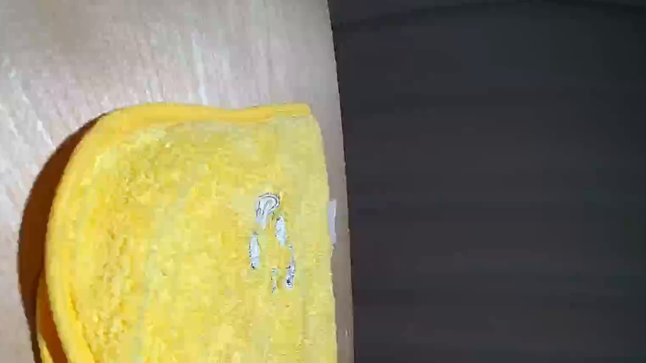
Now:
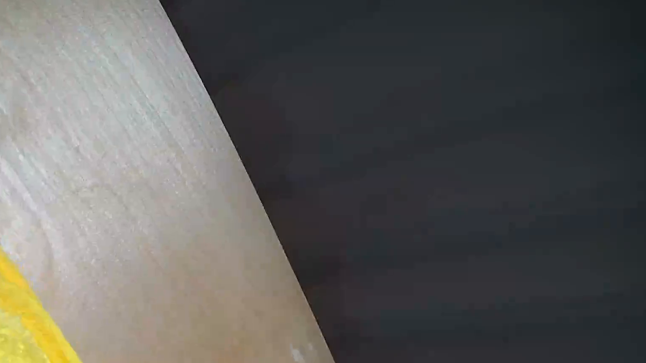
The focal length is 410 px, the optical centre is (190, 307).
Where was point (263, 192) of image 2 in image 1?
hidden
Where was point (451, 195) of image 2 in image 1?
[412, 256]
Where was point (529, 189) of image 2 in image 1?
[468, 265]
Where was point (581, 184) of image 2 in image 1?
[506, 270]
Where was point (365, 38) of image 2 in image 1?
[386, 129]
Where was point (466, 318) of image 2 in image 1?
[398, 348]
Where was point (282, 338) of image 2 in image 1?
[347, 319]
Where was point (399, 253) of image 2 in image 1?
[362, 289]
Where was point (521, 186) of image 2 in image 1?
[463, 262]
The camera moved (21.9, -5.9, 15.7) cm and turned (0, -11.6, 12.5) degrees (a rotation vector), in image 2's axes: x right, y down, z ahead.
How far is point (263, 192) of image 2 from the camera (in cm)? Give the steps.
Match in image 1: hidden, so can't triangulate
Depth by eye: about 89.2 cm
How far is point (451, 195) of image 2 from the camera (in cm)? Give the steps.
Match in image 1: (412, 256)
Lens distortion: too large to triangulate
Depth by eye: about 69.4 cm
